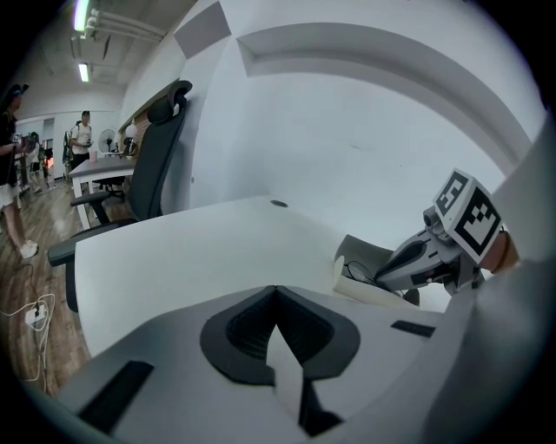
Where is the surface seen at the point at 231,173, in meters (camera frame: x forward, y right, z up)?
(0.643, -0.239, 0.263)

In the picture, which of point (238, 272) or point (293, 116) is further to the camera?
point (293, 116)

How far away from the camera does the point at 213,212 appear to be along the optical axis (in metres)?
0.274

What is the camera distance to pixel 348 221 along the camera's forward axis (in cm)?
47.5

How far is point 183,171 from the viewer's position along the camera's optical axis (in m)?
0.517

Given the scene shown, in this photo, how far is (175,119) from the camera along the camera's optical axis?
30.7 centimetres

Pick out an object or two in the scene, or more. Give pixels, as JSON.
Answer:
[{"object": "case", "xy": [364, 271]}]

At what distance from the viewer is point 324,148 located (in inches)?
17.15

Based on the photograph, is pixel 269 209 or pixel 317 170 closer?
pixel 269 209

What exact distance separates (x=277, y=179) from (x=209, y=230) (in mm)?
412

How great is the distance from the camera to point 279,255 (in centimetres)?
20.7

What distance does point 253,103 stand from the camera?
48.3 centimetres

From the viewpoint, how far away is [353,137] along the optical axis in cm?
38.0

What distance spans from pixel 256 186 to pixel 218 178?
0.712 feet

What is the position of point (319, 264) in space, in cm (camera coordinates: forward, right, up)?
(21.1, 7.2, -7.2)

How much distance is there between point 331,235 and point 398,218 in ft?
1.033

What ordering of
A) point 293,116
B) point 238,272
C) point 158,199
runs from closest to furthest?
point 238,272 < point 158,199 < point 293,116

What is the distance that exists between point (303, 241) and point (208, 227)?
18.8 cm
